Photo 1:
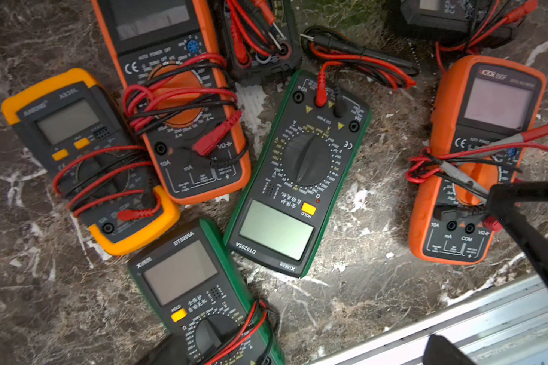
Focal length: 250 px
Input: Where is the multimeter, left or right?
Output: left
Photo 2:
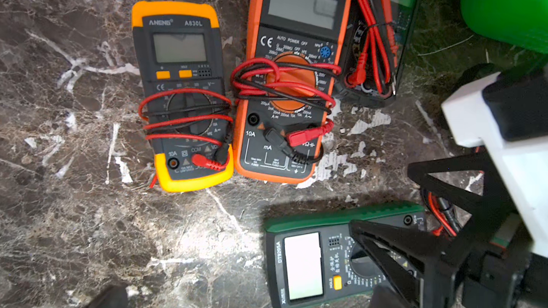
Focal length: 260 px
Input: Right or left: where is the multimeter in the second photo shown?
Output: left
